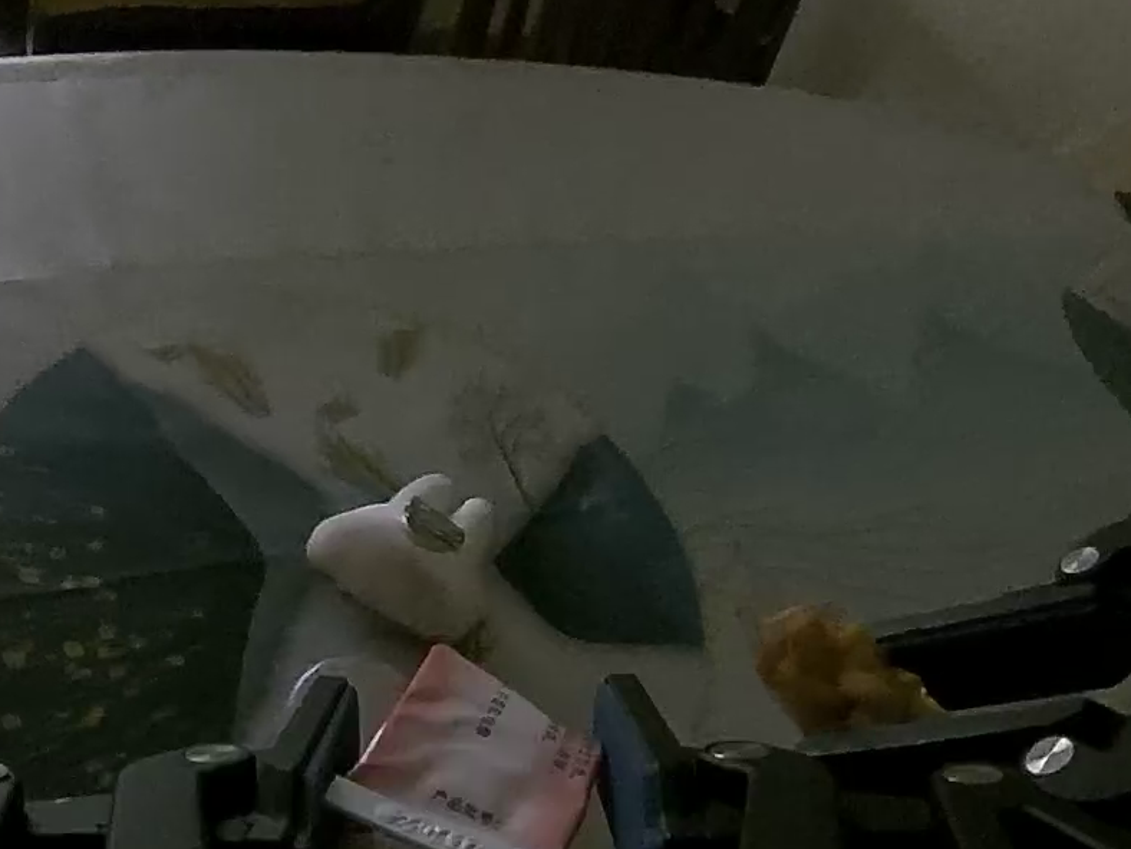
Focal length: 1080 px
> How broad is the small white figurine?
4.5 cm
